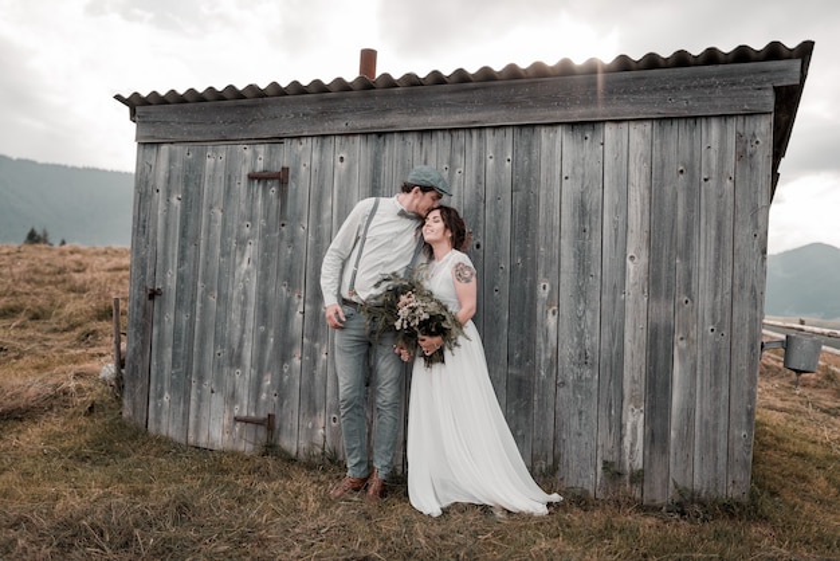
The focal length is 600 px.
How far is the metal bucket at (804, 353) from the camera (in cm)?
435.2
